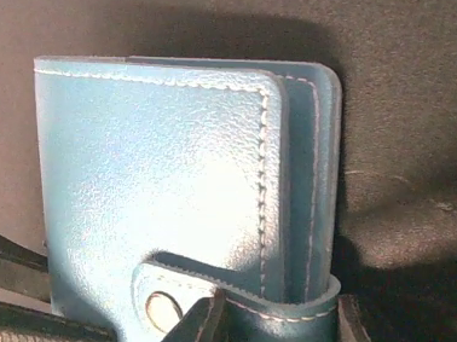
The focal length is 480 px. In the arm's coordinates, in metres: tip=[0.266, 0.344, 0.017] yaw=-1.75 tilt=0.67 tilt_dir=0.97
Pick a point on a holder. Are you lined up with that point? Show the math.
Holder: pixel (167, 178)
Spot straight below the gripper: (283, 319)
Error right in the picture ≈ -0.023 m
Error up in the picture ≈ 0.027 m
Picture right, in the arm's axes = (cos(yaw), sin(yaw)) = (cos(-1.75), sin(-1.75)) = (-0.178, -0.984)
Picture up, in the arm's axes = (-sin(yaw), cos(yaw)) = (0.984, -0.178)
Move = error right × picture right + error up × picture up = -0.023 × (-0.178, -0.984) + 0.027 × (0.984, -0.178) = (0.031, 0.018) m
Goal = tip + move = (0.266, 0.344) + (0.031, 0.018) = (0.297, 0.362) m
Length of the move = √(0.031² + 0.018²) = 0.036 m
Lined up (within 0.02 m)? 0.036 ≥ 0.02, so no
